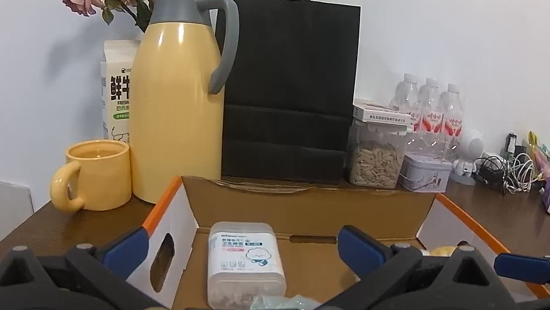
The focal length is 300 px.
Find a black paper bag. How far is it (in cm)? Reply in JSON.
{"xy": [289, 90], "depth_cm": 50.7}
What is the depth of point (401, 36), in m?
0.563
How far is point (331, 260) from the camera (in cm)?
30.8
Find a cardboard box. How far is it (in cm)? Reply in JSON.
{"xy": [306, 218], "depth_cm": 34.1}
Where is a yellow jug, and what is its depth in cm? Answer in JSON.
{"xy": [181, 72], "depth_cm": 36.2}
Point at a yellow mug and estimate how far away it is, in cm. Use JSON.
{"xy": [94, 175], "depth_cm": 35.7}
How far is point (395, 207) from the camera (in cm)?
33.4
